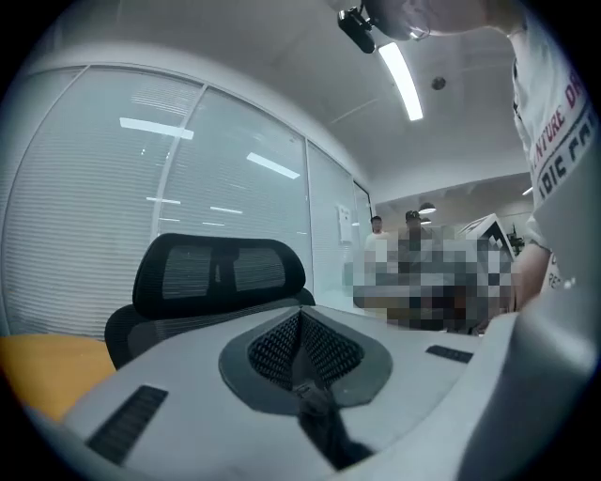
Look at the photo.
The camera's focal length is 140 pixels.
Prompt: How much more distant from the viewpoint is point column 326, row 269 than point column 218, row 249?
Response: Close to 999 mm.

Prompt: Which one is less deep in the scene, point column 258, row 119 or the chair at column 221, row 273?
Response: Looks like the chair at column 221, row 273.

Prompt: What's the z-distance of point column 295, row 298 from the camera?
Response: Looks like 417 mm.

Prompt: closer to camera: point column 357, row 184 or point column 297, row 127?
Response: Point column 297, row 127 is closer.

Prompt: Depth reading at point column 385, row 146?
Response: Approximately 2355 mm.

